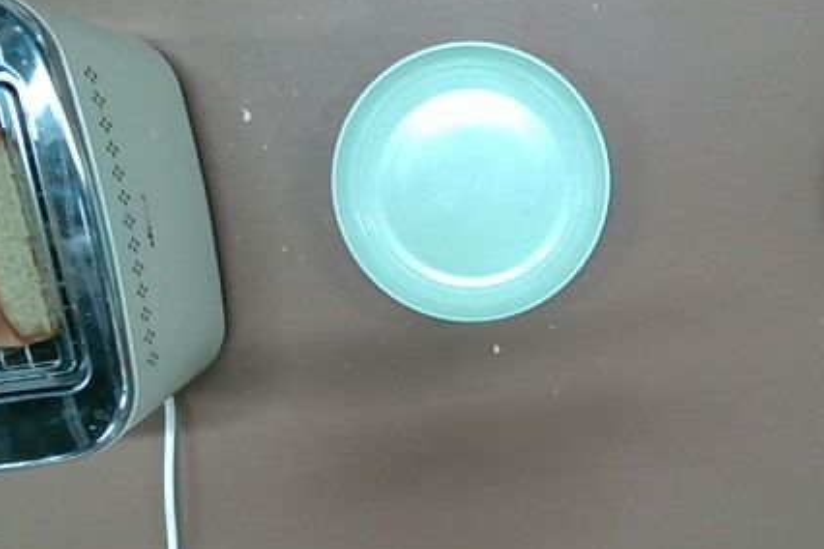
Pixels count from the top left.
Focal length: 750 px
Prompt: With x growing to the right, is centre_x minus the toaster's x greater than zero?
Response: yes

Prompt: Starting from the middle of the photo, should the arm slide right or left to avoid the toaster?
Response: right

